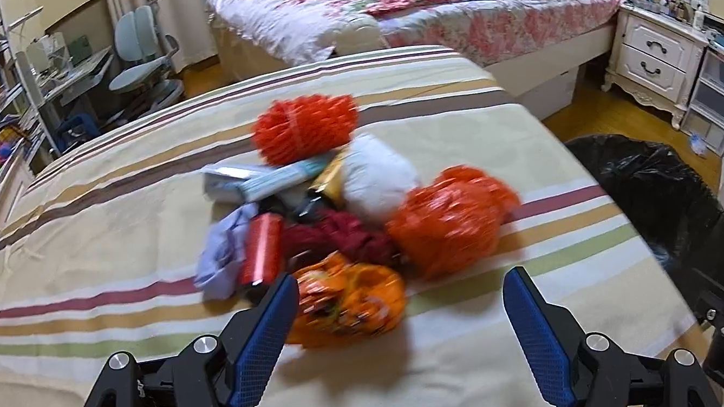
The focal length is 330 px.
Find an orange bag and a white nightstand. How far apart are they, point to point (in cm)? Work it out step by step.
Orange bag: at (445, 227), depth ≈ 14.8 cm
White nightstand: at (656, 58), depth ≈ 124.7 cm
Offset across the image ≈ 149.5 cm
Depth offset = 124.7 − 14.8 = 109.9 cm
Straight-line distance = √(offset across the image² + depth offset²) = √(149.5² + 109.9²) = 185.5 cm
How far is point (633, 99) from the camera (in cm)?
155.2
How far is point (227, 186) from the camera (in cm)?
20.4
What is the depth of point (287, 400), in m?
0.125
